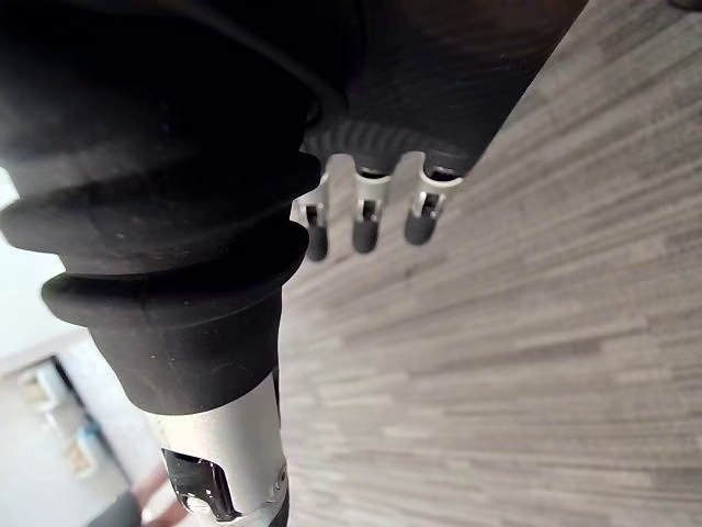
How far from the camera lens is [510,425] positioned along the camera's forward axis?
788 mm

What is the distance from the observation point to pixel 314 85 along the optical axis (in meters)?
0.07

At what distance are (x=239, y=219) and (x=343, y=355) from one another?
3.559ft

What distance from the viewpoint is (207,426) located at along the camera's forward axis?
3.81 inches

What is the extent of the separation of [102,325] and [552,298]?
707mm

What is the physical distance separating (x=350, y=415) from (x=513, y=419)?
2.042ft

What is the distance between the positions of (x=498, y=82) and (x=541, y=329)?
27.09 inches

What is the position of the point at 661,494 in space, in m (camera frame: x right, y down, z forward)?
(0.616, 0.420, 0.617)

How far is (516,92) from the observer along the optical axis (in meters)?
0.09

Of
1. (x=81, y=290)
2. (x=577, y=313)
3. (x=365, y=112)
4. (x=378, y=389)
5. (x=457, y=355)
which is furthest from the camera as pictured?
(x=378, y=389)

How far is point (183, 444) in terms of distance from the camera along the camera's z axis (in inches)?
3.96

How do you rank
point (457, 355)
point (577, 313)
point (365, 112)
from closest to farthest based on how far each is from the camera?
1. point (365, 112)
2. point (577, 313)
3. point (457, 355)

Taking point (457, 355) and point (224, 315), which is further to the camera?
point (457, 355)

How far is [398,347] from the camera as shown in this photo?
92.8 cm

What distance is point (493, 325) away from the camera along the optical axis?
0.72 m

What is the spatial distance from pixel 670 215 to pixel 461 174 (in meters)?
0.55

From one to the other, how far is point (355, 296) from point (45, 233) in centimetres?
90.6

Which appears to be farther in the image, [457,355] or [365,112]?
[457,355]

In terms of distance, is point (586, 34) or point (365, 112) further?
point (586, 34)

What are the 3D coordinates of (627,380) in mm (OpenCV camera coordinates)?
(510, 185, 586)

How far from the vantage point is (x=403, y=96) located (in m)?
0.09

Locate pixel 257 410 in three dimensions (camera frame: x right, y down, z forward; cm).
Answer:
(-2.7, 4.2, 10.4)

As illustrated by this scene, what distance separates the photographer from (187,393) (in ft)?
0.28
